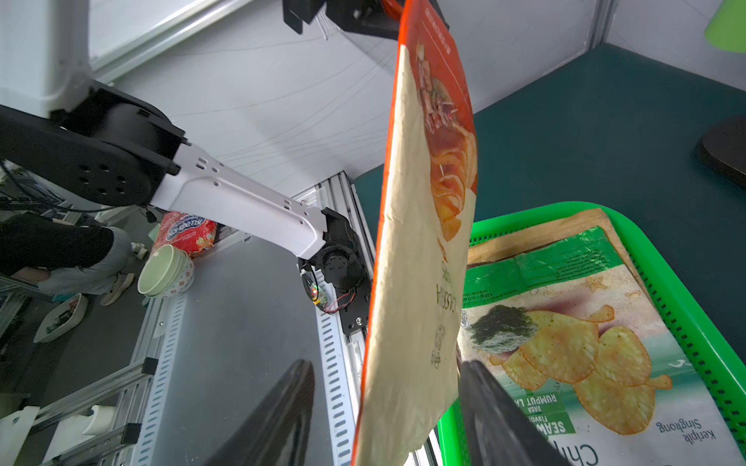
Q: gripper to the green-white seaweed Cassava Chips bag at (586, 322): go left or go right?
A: right
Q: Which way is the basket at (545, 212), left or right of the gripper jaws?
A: right
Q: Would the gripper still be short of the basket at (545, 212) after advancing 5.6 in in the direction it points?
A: yes
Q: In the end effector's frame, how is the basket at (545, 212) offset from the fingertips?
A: right: 9.0 in, then down: 2.3 in, then forward: 10.9 in
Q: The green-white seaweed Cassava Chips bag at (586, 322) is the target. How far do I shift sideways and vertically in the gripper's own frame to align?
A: right: 8.0 in, then down: 4.3 in
